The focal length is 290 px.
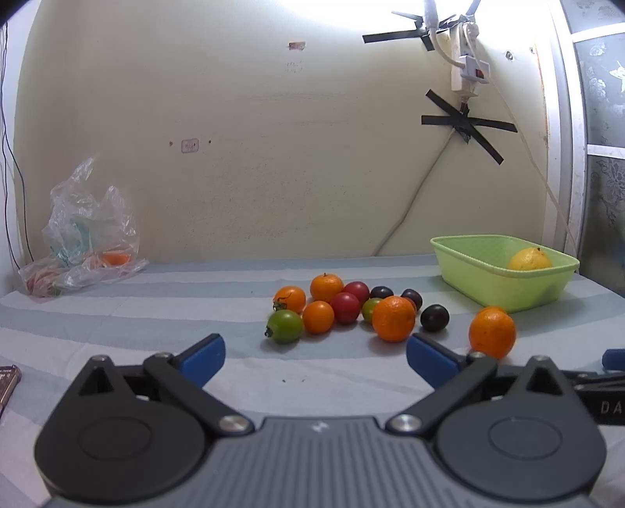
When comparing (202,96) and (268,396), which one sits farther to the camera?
(202,96)

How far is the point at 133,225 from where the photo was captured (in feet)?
1.515

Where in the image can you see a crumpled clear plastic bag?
[86,235]

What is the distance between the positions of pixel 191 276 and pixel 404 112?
0.455 meters

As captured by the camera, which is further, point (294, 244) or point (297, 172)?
point (294, 244)

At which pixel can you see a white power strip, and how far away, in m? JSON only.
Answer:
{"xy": [466, 60], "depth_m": 0.350}

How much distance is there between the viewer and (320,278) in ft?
1.044

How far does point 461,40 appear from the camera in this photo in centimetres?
35.3

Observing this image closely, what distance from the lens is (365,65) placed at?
0.415 metres

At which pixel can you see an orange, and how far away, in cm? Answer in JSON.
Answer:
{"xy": [393, 319], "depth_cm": 23.1}

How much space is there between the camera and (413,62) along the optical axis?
1.356 ft

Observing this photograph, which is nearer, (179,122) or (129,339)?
(129,339)

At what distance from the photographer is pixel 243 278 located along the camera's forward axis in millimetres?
413

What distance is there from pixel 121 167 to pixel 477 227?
2.341ft

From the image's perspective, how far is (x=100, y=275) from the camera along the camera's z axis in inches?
15.25

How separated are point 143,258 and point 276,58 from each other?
1.477ft

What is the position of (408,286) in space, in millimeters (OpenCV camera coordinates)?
(114, 22, 361)

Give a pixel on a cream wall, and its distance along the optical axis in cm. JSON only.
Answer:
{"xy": [274, 156], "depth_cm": 46.5}

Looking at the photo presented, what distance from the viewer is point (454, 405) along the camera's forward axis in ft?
0.215

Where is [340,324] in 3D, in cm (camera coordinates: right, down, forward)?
(2.0, 5.3, 27.6)

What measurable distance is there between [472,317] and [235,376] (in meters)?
0.236
